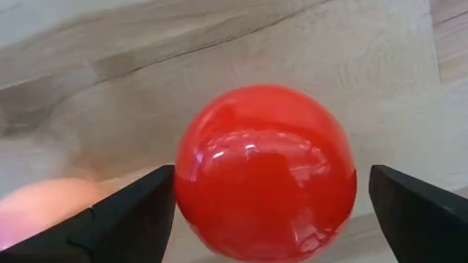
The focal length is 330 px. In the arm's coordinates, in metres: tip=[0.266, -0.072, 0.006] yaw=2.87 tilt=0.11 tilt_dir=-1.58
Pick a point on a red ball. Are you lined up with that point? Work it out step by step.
Red ball: pixel (267, 175)
Spot straight below the gripper: (283, 179)
Offset right in the picture ≈ -0.005 m
Offset up in the picture ≈ 0.010 m
Picture right, in the arm's axes = (cos(yaw), sin(yaw)) = (cos(2.87), sin(2.87)) = (-0.963, 0.268)
Picture up, in the arm's axes = (-sin(yaw), cos(yaw)) = (-0.268, -0.963)
Move = offset right × picture right + offset up × picture up = -0.005 × (-0.963, 0.268) + 0.010 × (-0.268, -0.963) = (0.002, -0.011) m
Goal = tip + move = (0.266, -0.072) + (0.002, -0.011) = (0.268, -0.083) m
Distance to move = √(0.002² + (-0.011)²) = 0.011 m
Lined up (within 0.02 m)? 0.011 < 0.02, so yes
